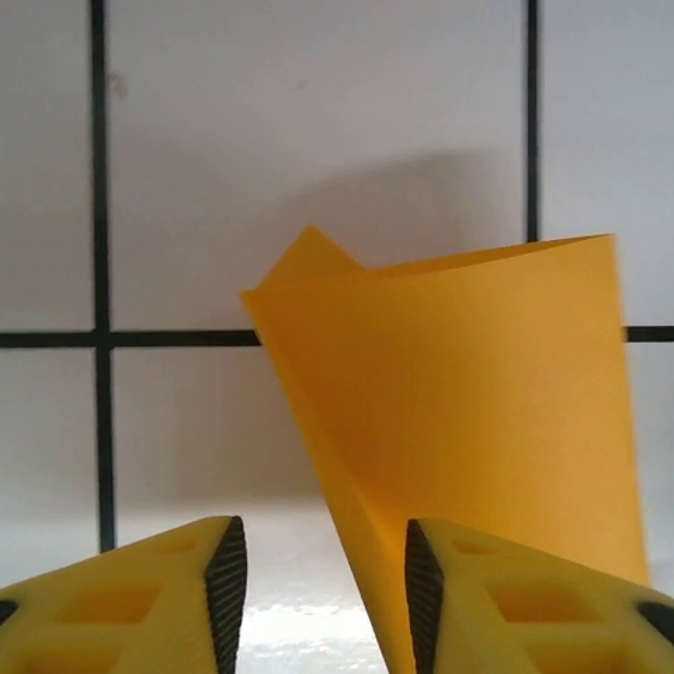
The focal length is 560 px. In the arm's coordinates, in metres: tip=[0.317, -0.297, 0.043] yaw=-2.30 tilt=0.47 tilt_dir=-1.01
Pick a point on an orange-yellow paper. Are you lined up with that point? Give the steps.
Orange-yellow paper: pixel (455, 385)
Going straight down, the gripper lands at: (303, 485)
Offset right in the picture ≈ 0.034 m
Offset up in the picture ≈ 0.024 m
Picture right, in the arm's axes = (cos(yaw), sin(yaw)) = (cos(-2.30), sin(-2.30)) = (-0.666, -0.746)
Picture up, in the arm's axes = (-sin(yaw), cos(yaw)) = (0.746, -0.666)
Move = offset right * picture right + offset up * picture up = 0.034 * (-0.666, -0.746) + 0.024 * (0.746, -0.666) = (-0.005, -0.041) m
New position = tip + move = (0.317, -0.297) + (-0.005, -0.041) = (0.312, -0.338) m
Distance to move = sqrt((-0.005)^2 + (-0.041)^2) = 0.041 m
Lined up (within 0.02 m)? 0.041 >= 0.02, so no
